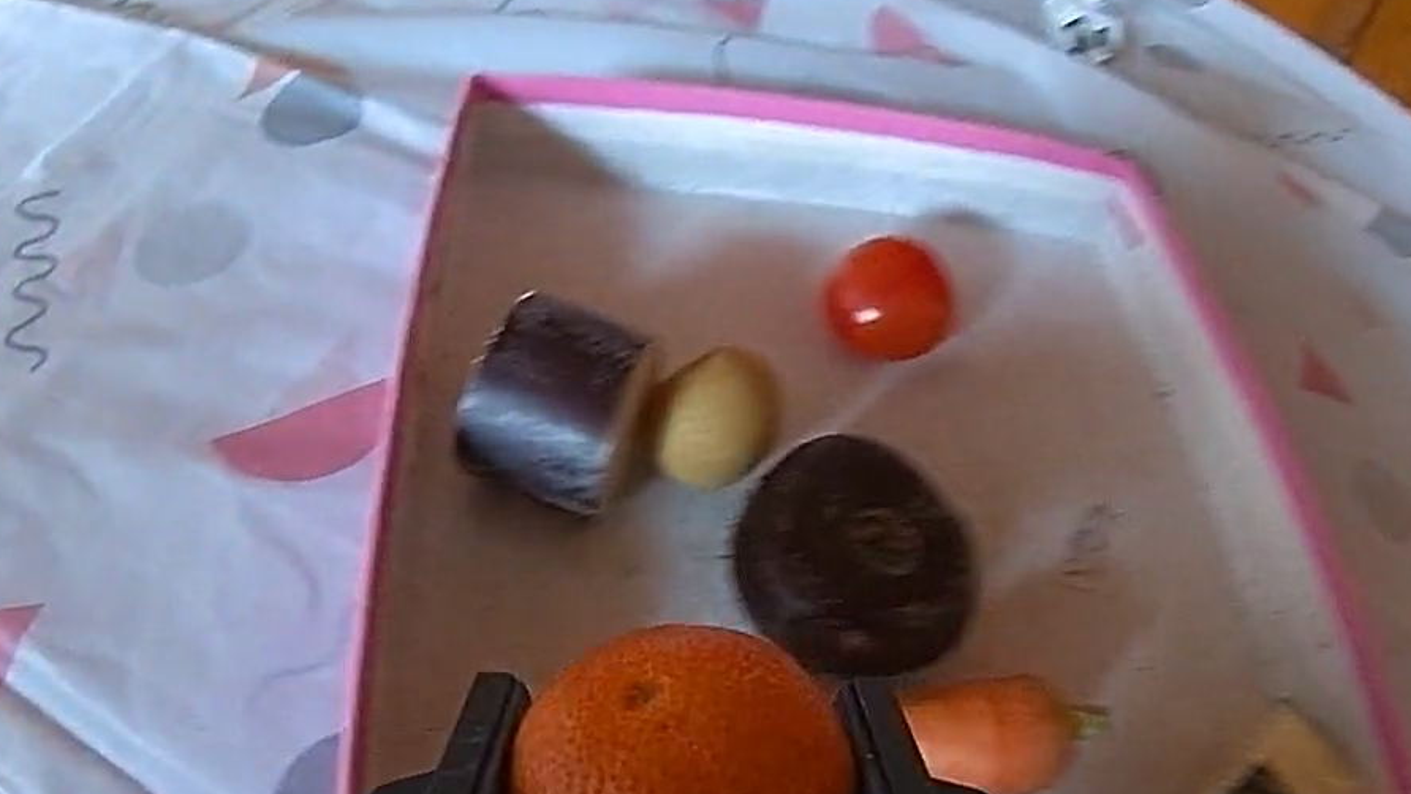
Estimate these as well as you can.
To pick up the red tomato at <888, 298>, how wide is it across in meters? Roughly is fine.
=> 0.03
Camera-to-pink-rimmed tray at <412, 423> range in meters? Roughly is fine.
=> 0.17
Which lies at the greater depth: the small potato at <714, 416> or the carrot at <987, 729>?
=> small potato
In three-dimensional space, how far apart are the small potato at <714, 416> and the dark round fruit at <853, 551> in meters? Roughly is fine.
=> 0.03
